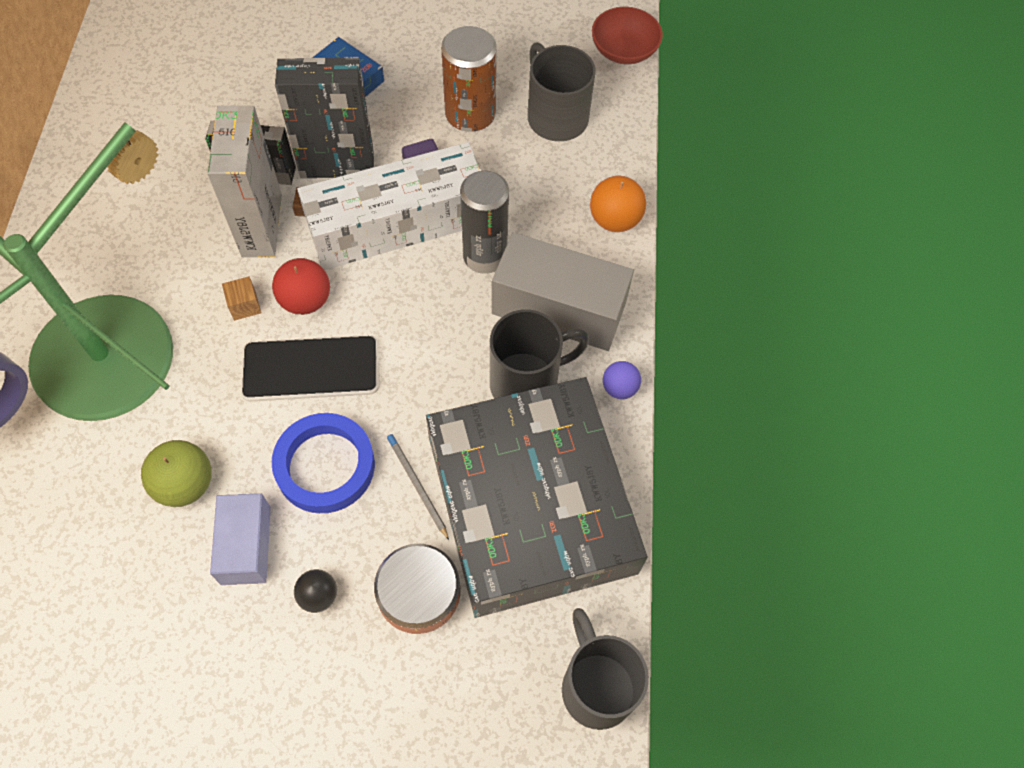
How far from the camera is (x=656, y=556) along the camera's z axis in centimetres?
188.9

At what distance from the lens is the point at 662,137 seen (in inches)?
92.23

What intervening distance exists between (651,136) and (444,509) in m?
0.565

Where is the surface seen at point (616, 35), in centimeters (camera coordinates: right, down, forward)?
(14.3, -47.5, 132.8)

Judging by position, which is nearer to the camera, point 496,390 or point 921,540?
point 496,390

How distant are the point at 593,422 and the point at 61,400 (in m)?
0.578

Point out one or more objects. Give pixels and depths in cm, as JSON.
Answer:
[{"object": "can", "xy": [469, 78], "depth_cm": 116.2}]

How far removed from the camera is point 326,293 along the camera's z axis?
1.104 m

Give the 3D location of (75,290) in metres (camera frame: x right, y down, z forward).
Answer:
(-0.510, -0.109, 1.137)

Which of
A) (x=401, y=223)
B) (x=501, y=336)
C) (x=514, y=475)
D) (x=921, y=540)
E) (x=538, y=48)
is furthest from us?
(x=921, y=540)

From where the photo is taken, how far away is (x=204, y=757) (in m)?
0.918

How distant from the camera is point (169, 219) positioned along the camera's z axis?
46.61 inches

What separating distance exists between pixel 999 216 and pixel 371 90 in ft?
5.402

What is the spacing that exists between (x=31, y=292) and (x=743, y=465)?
4.454 ft

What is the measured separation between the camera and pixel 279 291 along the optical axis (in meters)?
1.087

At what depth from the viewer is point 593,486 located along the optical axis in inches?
38.42

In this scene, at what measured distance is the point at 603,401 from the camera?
1090 mm

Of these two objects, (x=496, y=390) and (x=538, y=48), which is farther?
(x=538, y=48)
